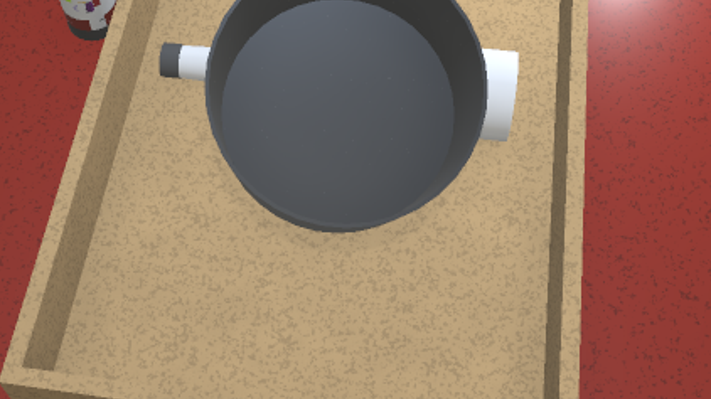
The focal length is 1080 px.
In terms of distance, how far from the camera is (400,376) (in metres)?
0.834

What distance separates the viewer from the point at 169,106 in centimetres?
95.6

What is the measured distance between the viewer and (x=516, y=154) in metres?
0.937

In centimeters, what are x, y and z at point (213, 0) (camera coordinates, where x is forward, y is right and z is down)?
(101.8, -13.5, -18.8)

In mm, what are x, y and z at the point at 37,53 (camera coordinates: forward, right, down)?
(988, -295, -136)

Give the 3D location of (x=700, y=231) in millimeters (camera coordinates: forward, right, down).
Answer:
(905, 281, 26)

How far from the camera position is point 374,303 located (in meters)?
0.864

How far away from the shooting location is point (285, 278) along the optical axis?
873 mm

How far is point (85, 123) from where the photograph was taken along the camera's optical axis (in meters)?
0.859

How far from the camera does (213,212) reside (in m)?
0.902

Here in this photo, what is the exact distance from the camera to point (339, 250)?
34.92 inches

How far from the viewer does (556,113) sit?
0.946 m
